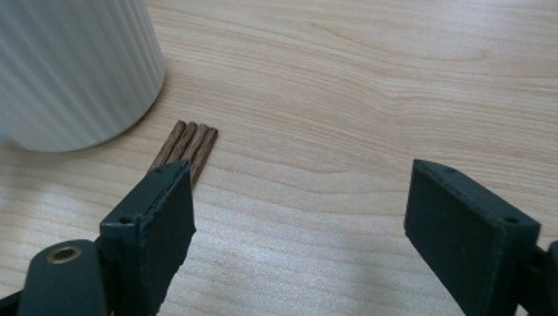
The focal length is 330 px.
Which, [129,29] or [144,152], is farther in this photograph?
[144,152]

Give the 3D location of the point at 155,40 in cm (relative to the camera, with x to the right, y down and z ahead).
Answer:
(-5.8, -5.5, 15.6)

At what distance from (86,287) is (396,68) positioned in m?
0.171

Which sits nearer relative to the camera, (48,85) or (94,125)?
(48,85)

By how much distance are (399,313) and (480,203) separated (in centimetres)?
6.3

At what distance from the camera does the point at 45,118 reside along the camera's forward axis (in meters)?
0.125

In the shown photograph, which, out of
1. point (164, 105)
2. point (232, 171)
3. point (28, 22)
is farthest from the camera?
point (164, 105)

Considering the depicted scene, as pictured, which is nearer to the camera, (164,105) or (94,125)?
(94,125)

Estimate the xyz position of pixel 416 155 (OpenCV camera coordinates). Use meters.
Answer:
(0.061, -0.001, 0.150)

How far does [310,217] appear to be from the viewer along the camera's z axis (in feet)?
0.441

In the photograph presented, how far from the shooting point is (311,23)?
0.199 meters

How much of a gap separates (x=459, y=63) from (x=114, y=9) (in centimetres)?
16.8

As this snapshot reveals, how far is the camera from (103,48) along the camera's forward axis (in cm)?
12.0

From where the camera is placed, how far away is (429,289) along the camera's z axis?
120 mm

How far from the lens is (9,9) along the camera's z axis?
0.092m

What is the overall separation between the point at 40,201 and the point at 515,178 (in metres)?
0.203

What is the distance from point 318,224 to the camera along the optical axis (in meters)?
0.133

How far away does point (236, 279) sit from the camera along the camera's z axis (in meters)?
0.121

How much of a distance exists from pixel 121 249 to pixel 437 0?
0.749 ft

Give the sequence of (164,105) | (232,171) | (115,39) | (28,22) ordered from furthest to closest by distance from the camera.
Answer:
1. (164,105)
2. (232,171)
3. (115,39)
4. (28,22)

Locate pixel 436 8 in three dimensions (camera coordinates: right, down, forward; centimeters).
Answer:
(9.7, -9.2, 20.7)

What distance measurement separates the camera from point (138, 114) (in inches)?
5.98

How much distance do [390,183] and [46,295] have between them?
4.90 inches
